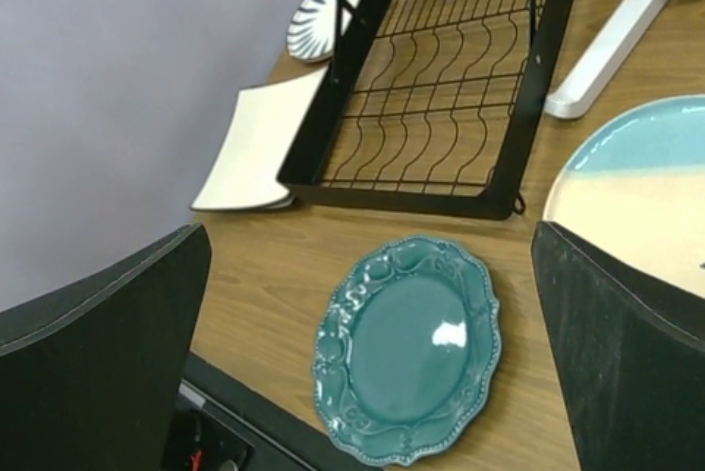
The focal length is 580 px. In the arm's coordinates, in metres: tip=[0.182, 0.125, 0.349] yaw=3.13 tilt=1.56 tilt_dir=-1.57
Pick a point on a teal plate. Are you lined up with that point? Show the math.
Teal plate: at (408, 341)
Going straight down, the gripper lands at: (685, 456)
Gap right in the picture ≈ -0.206 m
Gap up in the picture ≈ 0.126 m
Picture right, in the arm's axes = (cos(yaw), sin(yaw)) = (cos(3.13), sin(3.13)) = (-1.000, 0.012)
Picture up, in the arm's axes = (-sin(yaw), cos(yaw)) = (-0.012, -1.000)
Move = gap right × picture right + gap up × picture up = -0.206 × (-1.000, 0.012) + 0.126 × (-0.012, -1.000) = (0.204, -0.128) m
New position = tip + move = (0.182, 0.125) + (0.204, -0.128) = (0.386, -0.003) m
Distance to move = √(0.204² + (-0.128)²) = 0.241 m
Lined up (within 0.02 m)? 0.241 ≥ 0.02, so no
